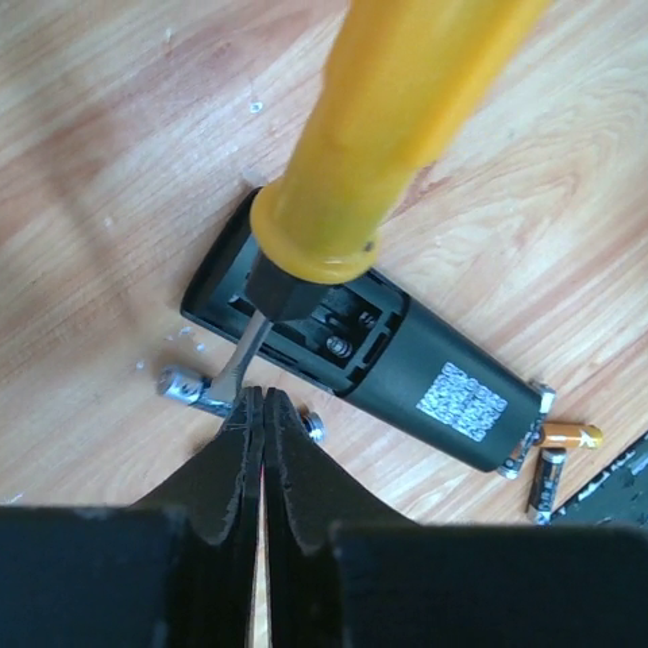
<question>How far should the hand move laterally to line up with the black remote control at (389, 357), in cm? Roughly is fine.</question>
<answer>right: 4 cm</answer>
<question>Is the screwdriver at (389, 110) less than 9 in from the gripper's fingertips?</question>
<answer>yes</answer>
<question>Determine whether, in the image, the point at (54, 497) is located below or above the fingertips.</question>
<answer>below</answer>
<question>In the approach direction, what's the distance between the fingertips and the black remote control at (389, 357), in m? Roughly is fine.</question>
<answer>about 0.03 m</answer>
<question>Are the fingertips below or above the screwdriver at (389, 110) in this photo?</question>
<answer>below</answer>
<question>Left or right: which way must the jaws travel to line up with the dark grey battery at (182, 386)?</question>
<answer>left</answer>
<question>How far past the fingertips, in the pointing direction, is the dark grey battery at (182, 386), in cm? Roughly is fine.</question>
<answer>about 1 cm</answer>
